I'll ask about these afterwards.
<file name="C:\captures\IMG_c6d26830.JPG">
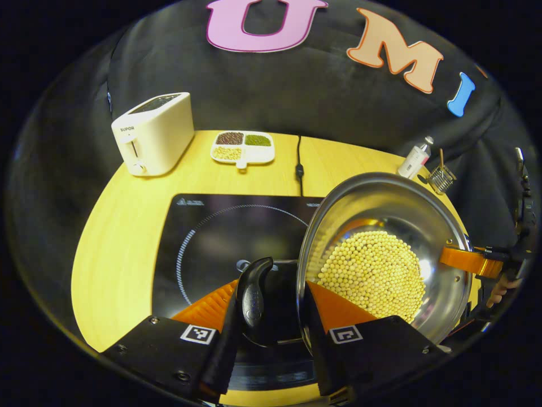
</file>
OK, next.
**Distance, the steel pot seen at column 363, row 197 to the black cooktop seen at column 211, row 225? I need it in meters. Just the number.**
0.196

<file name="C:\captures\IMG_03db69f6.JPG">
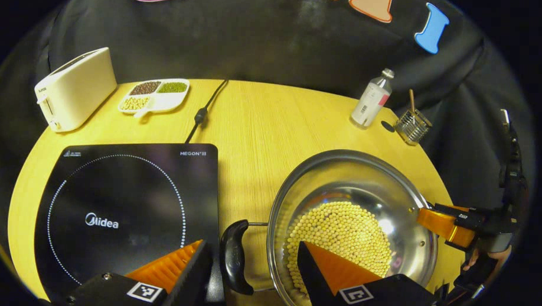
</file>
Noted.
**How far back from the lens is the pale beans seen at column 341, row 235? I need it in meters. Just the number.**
0.215

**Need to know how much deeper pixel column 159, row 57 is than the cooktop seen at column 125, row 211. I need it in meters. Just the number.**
0.239

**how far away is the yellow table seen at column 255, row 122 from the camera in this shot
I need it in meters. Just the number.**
0.358

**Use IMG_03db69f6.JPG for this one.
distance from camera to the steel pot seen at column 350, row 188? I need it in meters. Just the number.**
0.254

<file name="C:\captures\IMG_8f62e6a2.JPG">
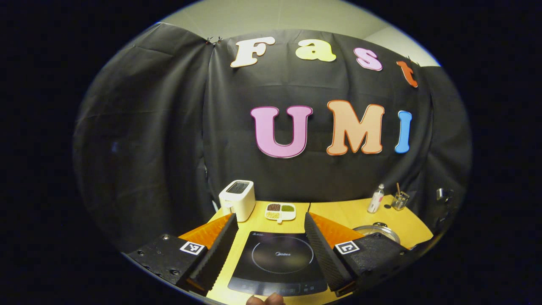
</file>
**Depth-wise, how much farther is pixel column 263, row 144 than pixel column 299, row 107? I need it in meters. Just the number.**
0.091

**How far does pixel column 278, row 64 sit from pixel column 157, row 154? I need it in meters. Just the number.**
0.772

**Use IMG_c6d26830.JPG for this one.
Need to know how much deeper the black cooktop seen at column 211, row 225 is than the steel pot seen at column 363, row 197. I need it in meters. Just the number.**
0.048

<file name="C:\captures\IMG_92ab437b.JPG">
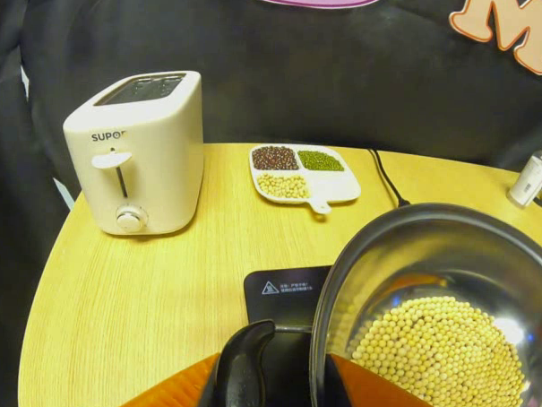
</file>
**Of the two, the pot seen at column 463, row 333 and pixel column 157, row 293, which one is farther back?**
pixel column 157, row 293

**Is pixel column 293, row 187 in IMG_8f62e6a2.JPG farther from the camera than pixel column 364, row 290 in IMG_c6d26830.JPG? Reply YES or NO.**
YES

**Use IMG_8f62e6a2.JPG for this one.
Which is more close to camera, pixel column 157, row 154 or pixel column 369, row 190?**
pixel column 157, row 154

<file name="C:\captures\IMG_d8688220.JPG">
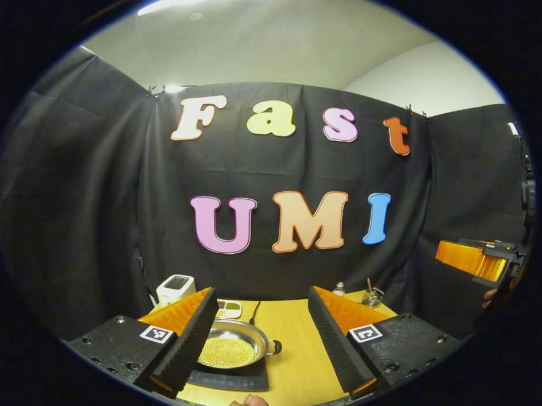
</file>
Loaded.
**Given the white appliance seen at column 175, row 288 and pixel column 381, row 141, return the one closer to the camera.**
white appliance seen at column 175, row 288

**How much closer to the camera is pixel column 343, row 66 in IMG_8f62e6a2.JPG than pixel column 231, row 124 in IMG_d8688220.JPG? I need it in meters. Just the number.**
0.285

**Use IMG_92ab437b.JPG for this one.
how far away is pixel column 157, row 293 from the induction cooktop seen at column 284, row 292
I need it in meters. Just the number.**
0.124

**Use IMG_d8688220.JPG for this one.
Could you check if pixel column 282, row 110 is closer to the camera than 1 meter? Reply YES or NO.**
YES

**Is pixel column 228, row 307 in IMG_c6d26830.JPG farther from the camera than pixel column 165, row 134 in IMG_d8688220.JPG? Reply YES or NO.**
NO

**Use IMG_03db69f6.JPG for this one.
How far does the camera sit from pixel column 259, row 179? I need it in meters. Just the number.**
0.270

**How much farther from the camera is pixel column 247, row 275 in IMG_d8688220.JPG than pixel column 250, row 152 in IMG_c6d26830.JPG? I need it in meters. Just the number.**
0.383

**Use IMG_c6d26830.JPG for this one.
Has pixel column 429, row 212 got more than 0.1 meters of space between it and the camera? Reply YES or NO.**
YES

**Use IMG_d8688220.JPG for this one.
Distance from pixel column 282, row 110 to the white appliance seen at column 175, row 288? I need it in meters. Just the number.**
1.011

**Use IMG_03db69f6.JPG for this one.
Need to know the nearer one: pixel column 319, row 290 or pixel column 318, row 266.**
pixel column 319, row 290

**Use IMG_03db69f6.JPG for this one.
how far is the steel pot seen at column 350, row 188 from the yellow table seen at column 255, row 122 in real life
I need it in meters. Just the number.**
0.216

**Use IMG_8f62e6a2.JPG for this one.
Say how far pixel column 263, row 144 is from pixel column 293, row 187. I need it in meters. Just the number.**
0.309

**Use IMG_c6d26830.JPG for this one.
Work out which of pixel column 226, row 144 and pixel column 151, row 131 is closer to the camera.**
pixel column 151, row 131

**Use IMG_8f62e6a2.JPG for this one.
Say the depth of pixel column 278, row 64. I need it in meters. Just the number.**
0.561

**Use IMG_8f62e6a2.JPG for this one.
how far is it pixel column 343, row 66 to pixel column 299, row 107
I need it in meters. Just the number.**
0.389

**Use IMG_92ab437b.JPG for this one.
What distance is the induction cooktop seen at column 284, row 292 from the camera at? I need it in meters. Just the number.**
0.213

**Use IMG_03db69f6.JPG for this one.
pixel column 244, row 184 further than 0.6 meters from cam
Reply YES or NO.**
NO

